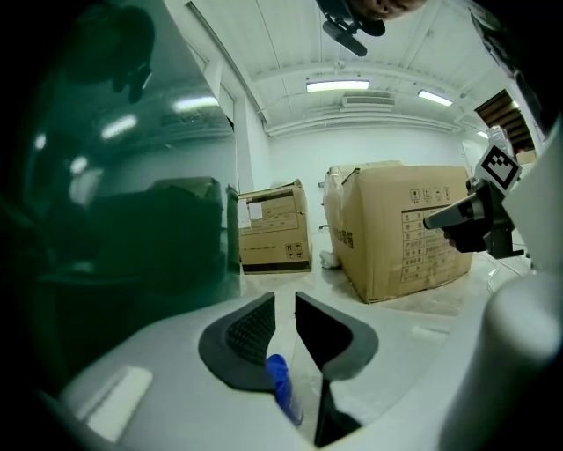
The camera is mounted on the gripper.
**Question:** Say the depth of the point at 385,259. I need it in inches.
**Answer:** ~13.3 in

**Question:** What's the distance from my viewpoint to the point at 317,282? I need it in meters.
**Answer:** ~0.598 m

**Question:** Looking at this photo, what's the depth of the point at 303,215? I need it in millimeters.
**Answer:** ~714 mm

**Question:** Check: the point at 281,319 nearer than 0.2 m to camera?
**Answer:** no

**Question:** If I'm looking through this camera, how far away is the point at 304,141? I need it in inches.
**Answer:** ~110.1 in

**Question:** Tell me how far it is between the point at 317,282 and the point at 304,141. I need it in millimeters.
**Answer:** ~3187 mm

